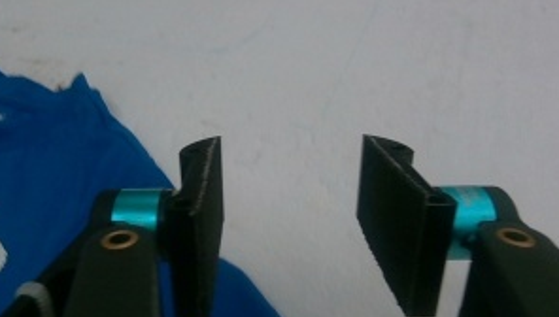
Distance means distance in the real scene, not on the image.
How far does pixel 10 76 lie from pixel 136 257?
295 millimetres

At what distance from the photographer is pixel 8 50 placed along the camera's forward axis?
331 mm

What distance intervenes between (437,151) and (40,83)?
0.884 ft

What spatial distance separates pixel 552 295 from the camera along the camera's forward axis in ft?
0.196

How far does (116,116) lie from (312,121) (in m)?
0.124

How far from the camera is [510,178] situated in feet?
0.615

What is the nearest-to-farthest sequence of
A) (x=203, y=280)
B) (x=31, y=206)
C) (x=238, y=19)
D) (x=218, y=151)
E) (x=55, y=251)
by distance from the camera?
(x=203, y=280), (x=218, y=151), (x=55, y=251), (x=31, y=206), (x=238, y=19)

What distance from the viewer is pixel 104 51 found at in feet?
1.001

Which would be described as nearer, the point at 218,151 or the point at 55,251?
the point at 218,151

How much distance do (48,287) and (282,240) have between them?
0.122 meters

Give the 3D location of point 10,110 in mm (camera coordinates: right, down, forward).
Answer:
(-181, -33, 264)

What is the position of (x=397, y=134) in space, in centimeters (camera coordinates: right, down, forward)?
(5.9, -1.2, 21.3)

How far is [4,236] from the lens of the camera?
0.197m

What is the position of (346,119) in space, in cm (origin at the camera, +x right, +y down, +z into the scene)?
(3.6, -2.1, 22.5)

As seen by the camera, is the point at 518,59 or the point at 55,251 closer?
the point at 55,251

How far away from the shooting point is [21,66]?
0.310m

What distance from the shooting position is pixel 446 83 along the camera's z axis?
0.764ft

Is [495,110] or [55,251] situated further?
[495,110]

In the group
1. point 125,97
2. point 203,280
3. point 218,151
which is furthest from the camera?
point 125,97

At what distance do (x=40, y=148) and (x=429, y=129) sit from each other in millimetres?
218

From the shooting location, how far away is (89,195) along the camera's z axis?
0.661ft

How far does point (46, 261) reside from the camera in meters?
0.182

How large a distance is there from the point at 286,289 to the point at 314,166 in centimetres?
6.5
